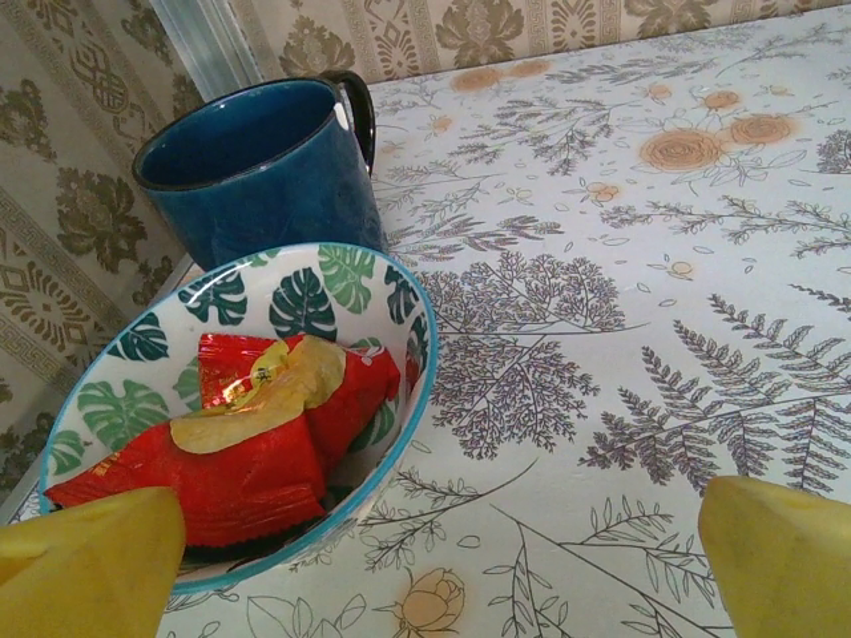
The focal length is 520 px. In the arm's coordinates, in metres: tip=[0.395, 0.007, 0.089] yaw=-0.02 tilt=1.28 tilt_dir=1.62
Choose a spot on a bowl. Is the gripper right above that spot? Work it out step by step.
Bowl: pixel (350, 295)
Going straight down, the gripper lands at: (495, 630)
Error right in the picture ≈ -0.039 m
Error up in the picture ≈ 0.100 m
Picture right, in the arm's axes = (cos(yaw), sin(yaw)) = (cos(-0.02), sin(-0.02)) = (1.000, -0.020)
Picture up, in the arm's axes = (-sin(yaw), cos(yaw)) = (0.020, 1.000)
Move = error right × picture right + error up × picture up = -0.039 × (1.000, -0.020) + 0.100 × (0.020, 1.000) = (-0.037, 0.101) m
Goal = tip + move = (0.395, 0.007) + (-0.037, 0.101) = (0.358, 0.108) m
Length of the move = √((-0.037)² + 0.101²) = 0.108 m
Lined up (within 0.02 m)? 0.108 ≥ 0.02, so no
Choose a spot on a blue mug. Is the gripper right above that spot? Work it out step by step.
Blue mug: pixel (263, 169)
Going straight down, the gripper lands at: (495, 630)
Error right in the picture ≈ -0.057 m
Error up in the picture ≈ 0.122 m
Picture right, in the arm's axes = (cos(yaw), sin(yaw)) = (cos(-0.02), sin(-0.02)) = (1.000, -0.020)
Picture up, in the arm's axes = (-sin(yaw), cos(yaw)) = (0.020, 1.000)
Move = error right × picture right + error up × picture up = -0.057 × (1.000, -0.020) + 0.122 × (0.020, 1.000) = (-0.055, 0.123) m
Goal = tip + move = (0.395, 0.007) + (-0.055, 0.123) = (0.340, 0.130) m
Length of the move = √((-0.055)² + 0.123²) = 0.135 m
Lined up (within 0.02 m)? 0.135 ≥ 0.02, so no
